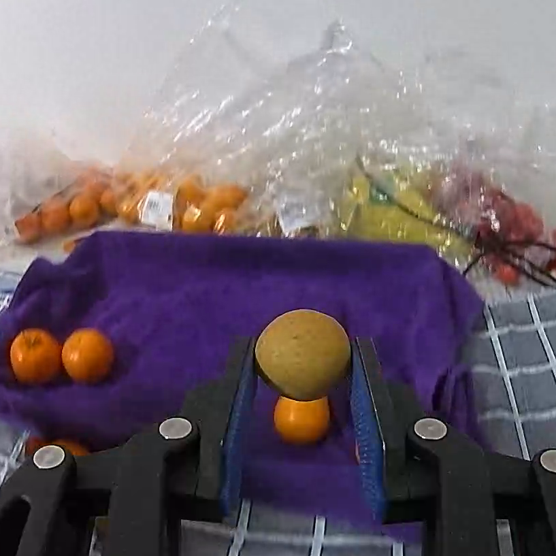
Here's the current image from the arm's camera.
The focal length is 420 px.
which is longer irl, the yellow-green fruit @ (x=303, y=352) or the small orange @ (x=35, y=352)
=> small orange
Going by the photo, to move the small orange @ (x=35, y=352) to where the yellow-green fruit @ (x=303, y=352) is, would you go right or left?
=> right
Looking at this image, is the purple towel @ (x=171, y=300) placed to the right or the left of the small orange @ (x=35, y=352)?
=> right
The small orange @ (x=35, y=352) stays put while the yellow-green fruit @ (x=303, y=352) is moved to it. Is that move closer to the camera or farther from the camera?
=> farther
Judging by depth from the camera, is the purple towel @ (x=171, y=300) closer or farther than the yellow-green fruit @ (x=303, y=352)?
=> farther
